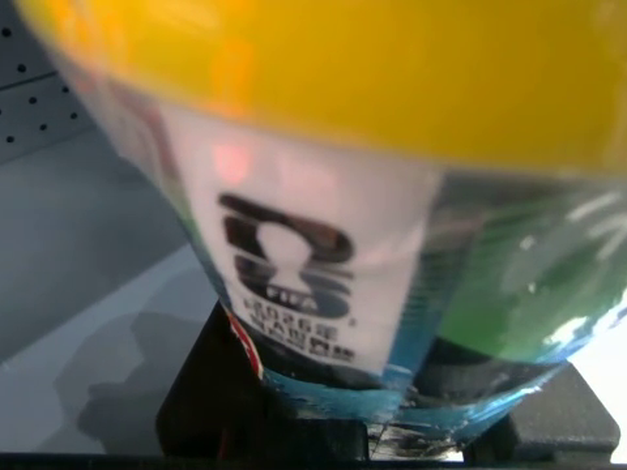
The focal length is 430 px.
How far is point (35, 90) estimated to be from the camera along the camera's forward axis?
1.056 feet

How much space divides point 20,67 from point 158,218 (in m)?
0.139

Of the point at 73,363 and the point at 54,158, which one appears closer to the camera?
the point at 73,363

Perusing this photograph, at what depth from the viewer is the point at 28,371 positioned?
242 mm

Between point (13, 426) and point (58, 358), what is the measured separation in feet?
0.126

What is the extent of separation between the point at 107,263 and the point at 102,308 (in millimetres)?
36

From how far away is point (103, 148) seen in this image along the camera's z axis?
0.367m

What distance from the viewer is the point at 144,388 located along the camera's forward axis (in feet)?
0.810

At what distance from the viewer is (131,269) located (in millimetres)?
298

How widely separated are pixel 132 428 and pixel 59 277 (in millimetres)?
114

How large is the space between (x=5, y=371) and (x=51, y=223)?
0.108m

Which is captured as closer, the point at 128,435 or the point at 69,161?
the point at 128,435

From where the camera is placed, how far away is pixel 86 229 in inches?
12.29

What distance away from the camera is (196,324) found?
278 mm

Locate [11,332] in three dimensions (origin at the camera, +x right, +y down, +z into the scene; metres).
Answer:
(-0.173, 0.056, 0.255)

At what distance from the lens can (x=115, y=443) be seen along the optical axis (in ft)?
0.740

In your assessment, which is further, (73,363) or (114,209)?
(114,209)

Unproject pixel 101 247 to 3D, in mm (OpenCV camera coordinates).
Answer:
(-145, 8, 305)

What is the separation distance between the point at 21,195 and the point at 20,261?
6.1 centimetres

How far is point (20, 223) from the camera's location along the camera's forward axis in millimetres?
304

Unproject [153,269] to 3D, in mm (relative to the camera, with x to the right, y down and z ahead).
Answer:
(-108, 23, 300)
